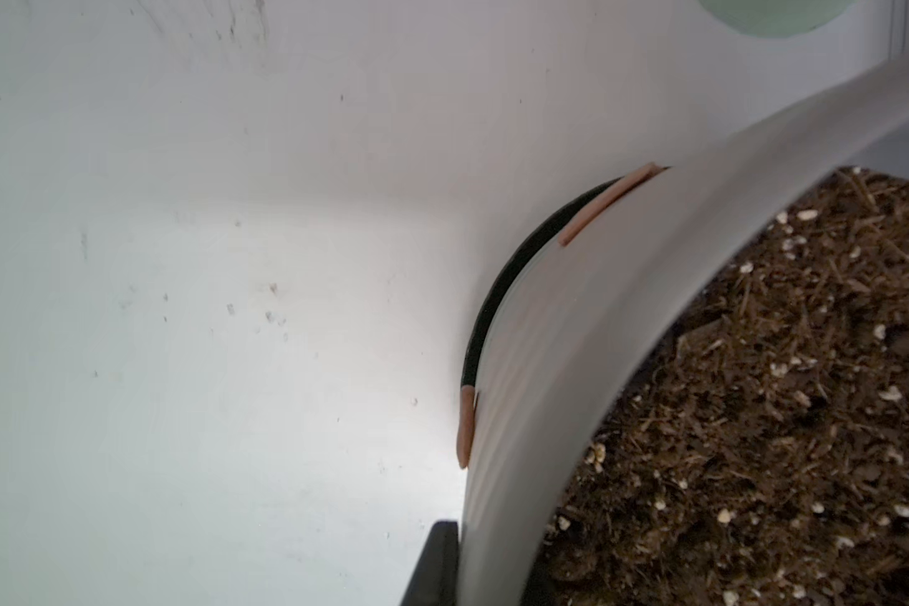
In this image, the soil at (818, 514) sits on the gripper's right.
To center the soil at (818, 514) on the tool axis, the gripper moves 11.8 cm to the right and 4.0 cm down.
